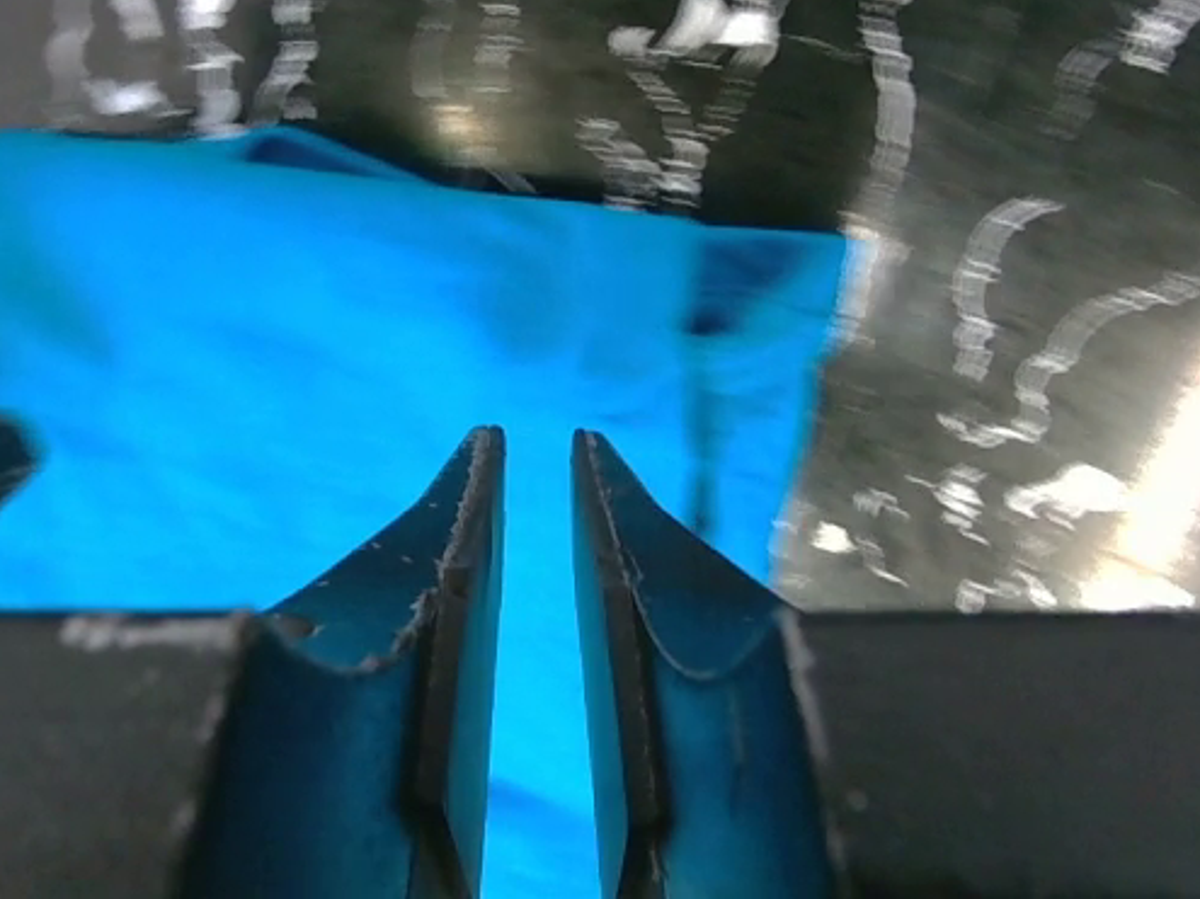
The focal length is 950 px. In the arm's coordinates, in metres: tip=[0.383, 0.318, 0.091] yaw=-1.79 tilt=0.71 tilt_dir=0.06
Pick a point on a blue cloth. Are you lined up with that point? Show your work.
Blue cloth: at (248, 335)
Going straight down, the gripper lands at: (595, 373)
Error right in the picture ≈ -0.076 m
Error up in the picture ≈ 0.007 m
Picture right, in the arm's axes = (cos(yaw), sin(yaw)) = (cos(-1.79), sin(-1.79)) = (-0.217, -0.976)
Picture up, in the arm's axes = (-sin(yaw), cos(yaw)) = (0.976, -0.217)
Move = error right × picture right + error up × picture up = -0.076 × (-0.217, -0.976) + 0.007 × (0.976, -0.217) = (0.023, 0.073) m
Goal = tip + move = (0.383, 0.318) + (0.023, 0.073) = (0.406, 0.391) m
Distance to move = √(0.023² + 0.073²) = 0.077 m
Lined up (within 0.02 m)? 0.077 ≥ 0.02, so no
